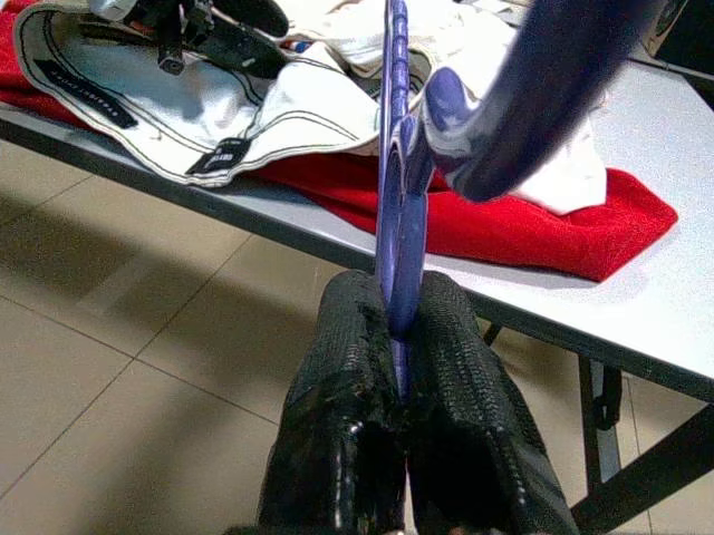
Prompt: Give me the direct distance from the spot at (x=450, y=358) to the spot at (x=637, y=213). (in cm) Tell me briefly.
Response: 34.4 cm or so.

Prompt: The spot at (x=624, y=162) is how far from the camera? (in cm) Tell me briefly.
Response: I'd estimate 40.5 cm.

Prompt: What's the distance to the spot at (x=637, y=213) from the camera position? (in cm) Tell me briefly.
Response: Estimated at 33.8 cm.

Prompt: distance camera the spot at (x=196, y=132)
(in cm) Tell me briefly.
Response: Looks like 27.8 cm.

